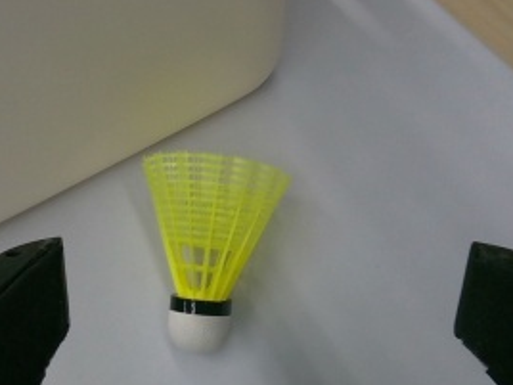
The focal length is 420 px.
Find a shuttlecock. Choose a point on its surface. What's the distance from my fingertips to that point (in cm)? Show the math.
Where the fingertips would meet: at (252, 246), depth ≈ 11.2 cm
Shuttlecock: at (215, 192), depth ≈ 16.7 cm
Forward = object depth - fingertip depth = 16.7 - 11.2 = 5.5 cm
Right of the fingertips ≈ -1.0 cm
Down from the fingertips ≈ -1.8 cm
Distance = √(forward² + right² + down²) = √(5.5² + (-1.0)² + (-1.8)²) = 5.9 cm
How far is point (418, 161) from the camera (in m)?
0.214
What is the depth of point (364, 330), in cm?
18.5
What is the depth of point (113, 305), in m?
0.202
